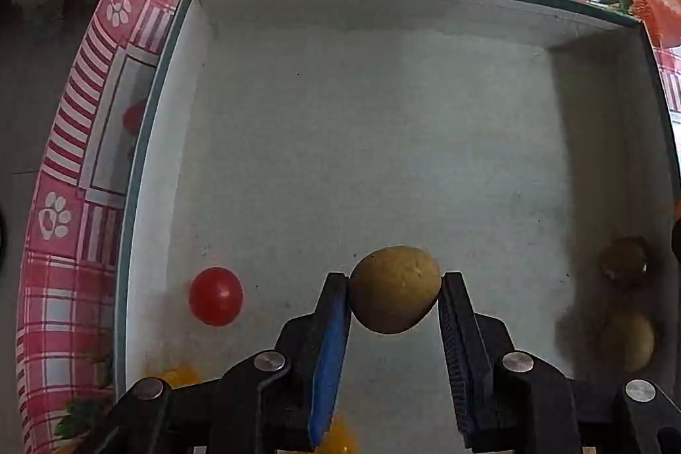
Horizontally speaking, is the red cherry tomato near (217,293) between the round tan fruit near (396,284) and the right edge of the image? No
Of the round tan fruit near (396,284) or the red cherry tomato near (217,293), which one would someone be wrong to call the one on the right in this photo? The red cherry tomato
